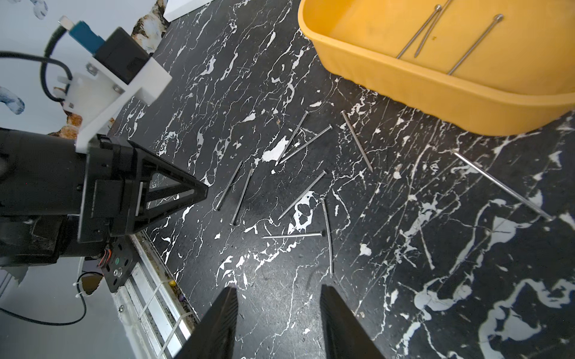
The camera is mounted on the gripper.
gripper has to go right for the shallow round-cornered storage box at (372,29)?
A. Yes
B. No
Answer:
A
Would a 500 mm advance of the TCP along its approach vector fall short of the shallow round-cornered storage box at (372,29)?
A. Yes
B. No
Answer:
B
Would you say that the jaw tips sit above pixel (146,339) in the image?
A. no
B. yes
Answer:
B
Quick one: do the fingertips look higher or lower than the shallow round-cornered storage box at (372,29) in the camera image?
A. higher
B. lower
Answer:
B
